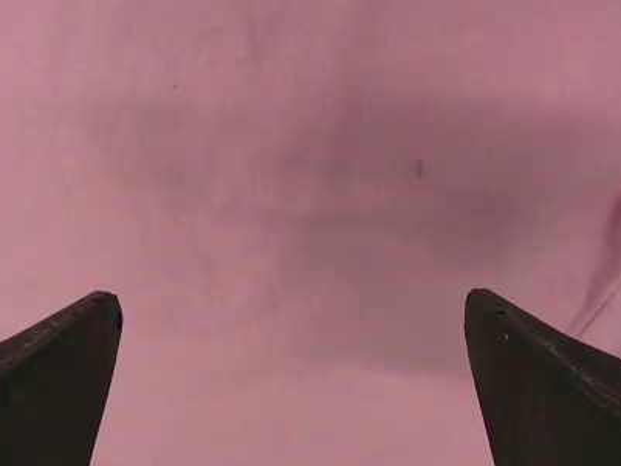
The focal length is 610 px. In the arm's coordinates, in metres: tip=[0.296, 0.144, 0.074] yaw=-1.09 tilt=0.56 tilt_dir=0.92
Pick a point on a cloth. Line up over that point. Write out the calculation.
Cloth: at (287, 98)
Spot straight below the gripper: (339, 224)
Gap right in the image ≈ -0.016 m
Gap up in the image ≈ 0.040 m
Image right, in the arm's axes = (cos(yaw), sin(yaw)) = (cos(-1.09), sin(-1.09)) = (0.462, -0.887)
Image up, in the arm's axes = (-sin(yaw), cos(yaw)) = (0.887, 0.462)
Move = gap right × image right + gap up × image up = -0.016 × (0.462, -0.887) + 0.040 × (0.887, 0.462) = (0.028, 0.033) m
New position = tip + move = (0.296, 0.144) + (0.028, 0.033) = (0.324, 0.177) m
Length of the move = √(0.028² + 0.033²) = 0.043 m
Lined up to begin with (within 0.02 m)? 0.043 ≥ 0.02, so no
